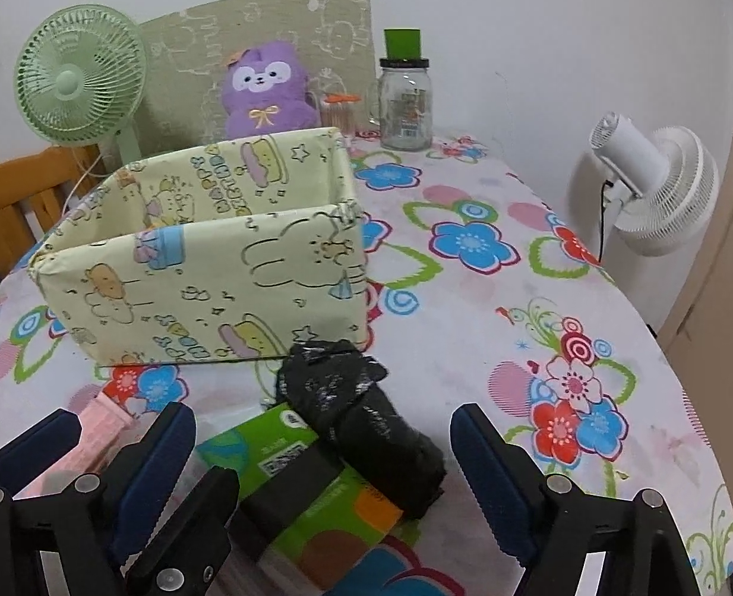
the floral table at <474, 318> z-depth - 24.0 centimeters
the green tissue pack at <319, 501> observed depth - 11.8 centimeters
sensor-to-black crumpled bag at <360, 413> distance - 14.5 centimeters
the surface at <252, 58> vs the surface at <434, 476> nearer - The surface at <434, 476>
